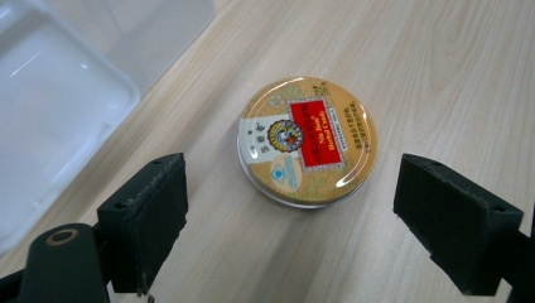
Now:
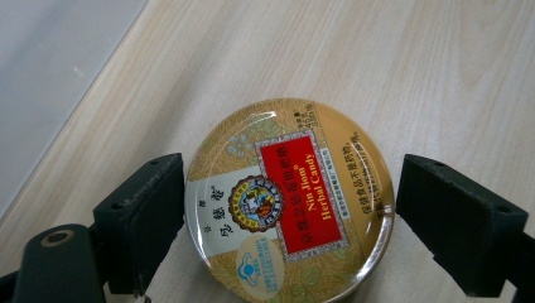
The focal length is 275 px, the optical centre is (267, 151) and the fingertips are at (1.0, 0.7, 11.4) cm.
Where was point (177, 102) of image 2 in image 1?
[229, 83]
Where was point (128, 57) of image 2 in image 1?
[196, 52]
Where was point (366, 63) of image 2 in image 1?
[363, 70]
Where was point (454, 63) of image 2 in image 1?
[426, 76]
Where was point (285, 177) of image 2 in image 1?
[305, 122]
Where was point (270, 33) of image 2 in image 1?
[297, 46]
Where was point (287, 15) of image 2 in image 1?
[309, 36]
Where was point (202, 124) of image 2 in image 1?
[246, 96]
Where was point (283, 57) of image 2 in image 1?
[305, 61]
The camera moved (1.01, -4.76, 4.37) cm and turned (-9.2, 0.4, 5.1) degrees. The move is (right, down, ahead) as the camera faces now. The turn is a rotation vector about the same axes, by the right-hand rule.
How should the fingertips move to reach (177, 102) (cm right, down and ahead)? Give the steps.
Match in image 1: (229, 83)
Lens distortion: small
Without the rotation = (229, 83) rotated by (9.2, -0.4, -5.1) degrees = (217, 38)
Disparity in y = 38 - 102 = -64 px
Pixels from centre = 38 - 151 = -113 px
Depth = (focal length * move down - pixels from centre * move ahead) / disparity = (275 * (-4.76) - (-113) * 4.37) / (-64) = (-1309 - (-493.81)) / (-64) = -815.19 / (-64) = 12.7 cm
Right of the camera = (x - centre x) * depth / focal length = (177 - 267) * 12.7 / 275 = -4.2 cm
Down from the camera = (y - centre y) * depth / focal length = (102 - 151) * 12.7 / 275 = -2.3 cm
Offset = (right, down, depth) - fingertips = (-4.2, -2.3, 12.7) - (1.0, 0.7, 11.4) = (-5.2, -3.0, 1.3) cm
Between the fingers? no
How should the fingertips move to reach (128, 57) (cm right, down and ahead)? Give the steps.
Match in image 1: (196, 52)
Lens distortion: small
Without the rotation = (196, 52) rotated by (9.2, -0.4, -5.1) degrees = (177, 6)
Disparity in y = 6 - 57 = -51 px
Pixels from centre = 6 - 151 = -145 px
Depth = (focal length * move down - pixels from centre * move ahead) / disparity = (275 * (-4.76) - (-145) * 4.37) / (-51) = (-1309 - (-633.65)) / (-51) = -675.35 / (-51) = 13.2 cm
Right of the camera = (x - centre x) * depth / focal length = (128 - 267) * 13.2 / 275 = -6.7 cm
Down from the camera = (y - centre y) * depth / focal length = (57 - 151) * 13.2 / 275 = -4.5 cm
Offset = (right, down, depth) - fingertips = (-6.7, -4.5, 13.2) - (1.0, 0.7, 11.4) = (-7.7, -5.2, 1.8) cm
Between the fingers? no
